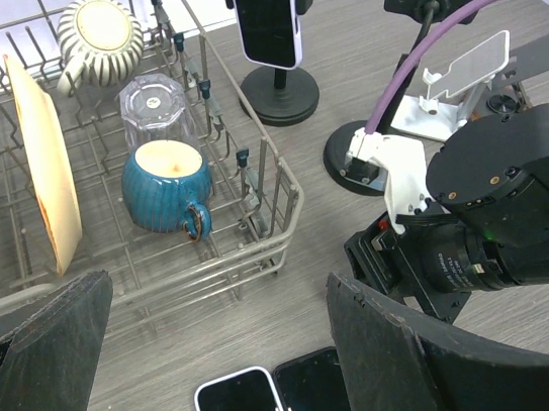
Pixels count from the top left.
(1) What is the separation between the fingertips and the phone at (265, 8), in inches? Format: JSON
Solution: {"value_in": 14.0}
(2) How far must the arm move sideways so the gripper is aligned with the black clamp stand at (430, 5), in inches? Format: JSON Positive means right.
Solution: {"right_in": 6.9}
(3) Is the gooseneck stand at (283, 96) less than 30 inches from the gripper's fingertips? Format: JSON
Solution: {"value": true}
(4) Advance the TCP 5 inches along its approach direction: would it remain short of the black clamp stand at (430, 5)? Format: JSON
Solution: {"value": true}
